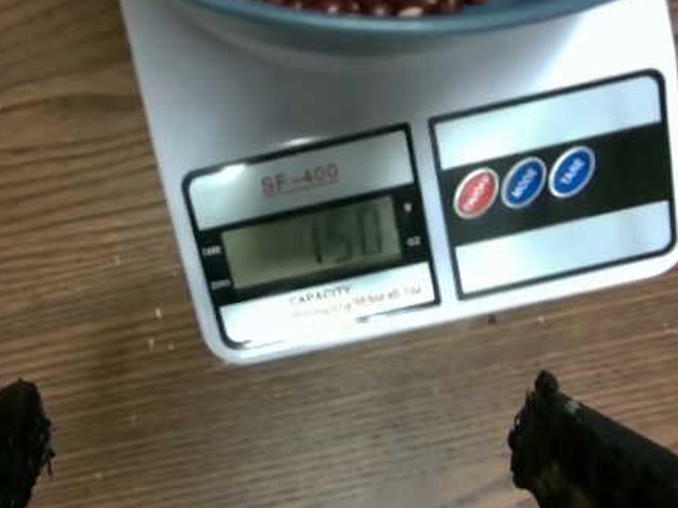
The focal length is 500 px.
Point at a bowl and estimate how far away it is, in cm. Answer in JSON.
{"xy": [414, 23], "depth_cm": 6.4}
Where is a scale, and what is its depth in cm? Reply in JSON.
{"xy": [322, 111], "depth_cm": 14.4}
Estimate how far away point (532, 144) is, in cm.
14.6
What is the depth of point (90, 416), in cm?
17.3
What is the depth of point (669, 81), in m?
0.143
